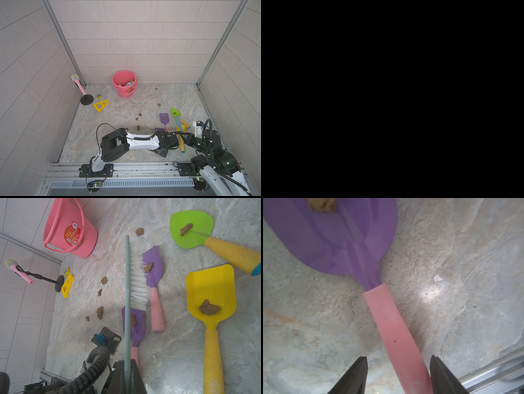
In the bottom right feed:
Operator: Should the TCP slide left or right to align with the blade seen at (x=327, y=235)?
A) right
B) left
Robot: B
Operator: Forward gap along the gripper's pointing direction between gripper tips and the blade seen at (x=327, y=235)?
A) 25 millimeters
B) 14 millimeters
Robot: A
